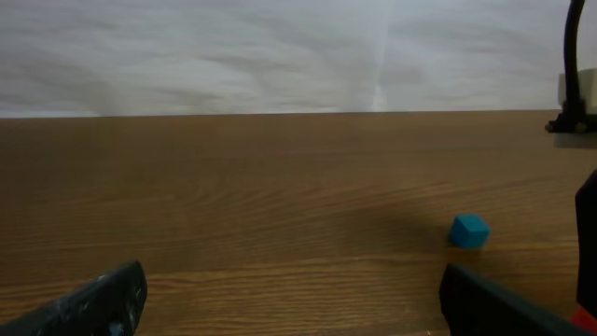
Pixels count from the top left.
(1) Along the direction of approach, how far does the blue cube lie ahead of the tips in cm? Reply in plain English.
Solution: In the gripper's forward direction, the gap from the tips to the blue cube measures 19.2 cm.
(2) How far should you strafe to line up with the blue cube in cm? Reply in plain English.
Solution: The side-to-side move that centers the gripper on the blue cube is 17.4 cm to the right.
